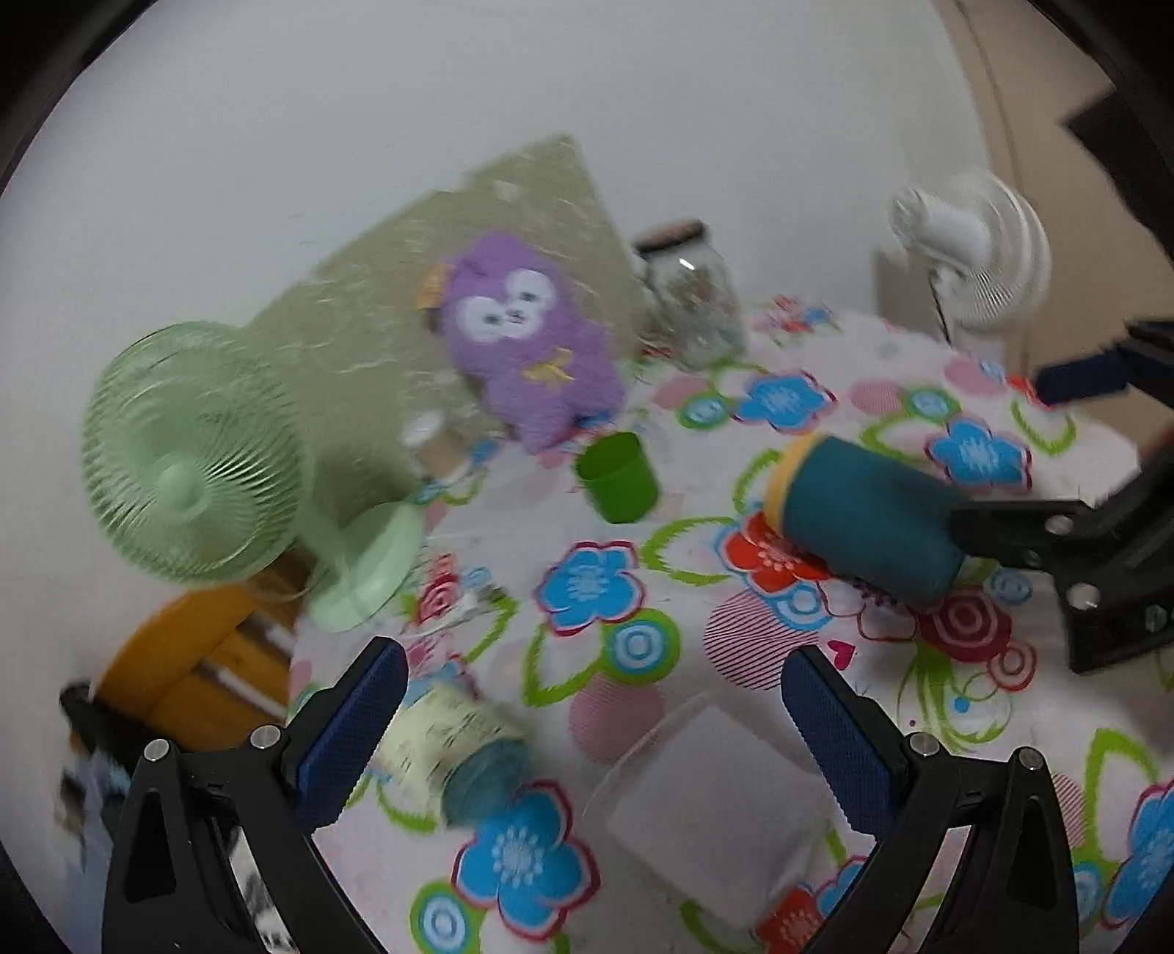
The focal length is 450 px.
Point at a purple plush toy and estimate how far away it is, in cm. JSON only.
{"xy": [515, 329], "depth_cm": 38.8}
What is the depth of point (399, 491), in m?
0.516
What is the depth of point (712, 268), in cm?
36.7
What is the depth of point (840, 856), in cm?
12.4
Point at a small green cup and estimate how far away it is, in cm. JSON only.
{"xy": [613, 468], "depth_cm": 32.4}
